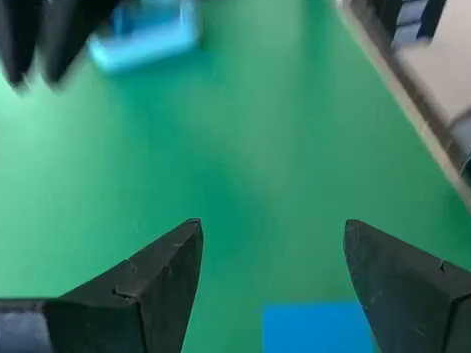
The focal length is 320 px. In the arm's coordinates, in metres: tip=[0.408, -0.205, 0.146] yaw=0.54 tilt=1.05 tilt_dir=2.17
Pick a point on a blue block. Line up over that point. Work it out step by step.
Blue block: at (325, 327)
Going straight down, the gripper lands at: (281, 317)
Gap right in the picture: about 0.024 m
Gap up in the picture: about -0.006 m
Picture right, in the arm's axes = (cos(yaw), sin(yaw)) = (cos(0.54), sin(0.54)) = (0.858, 0.514)
Picture up, in the arm's axes = (-sin(yaw), cos(yaw)) = (-0.514, 0.858)
Move = gap right * picture right + gap up * picture up = 0.024 * (0.858, 0.514) + (-0.006) * (-0.514, 0.858) = (0.024, 0.007) m
New position = tip + move = (0.408, -0.205) + (0.024, 0.007) = (0.432, -0.198) m
Length of the move = sqrt(0.024^2 + 0.007^2) = 0.025 m
Lined up already (within 0.02 m)? 0.025 >= 0.02, so no
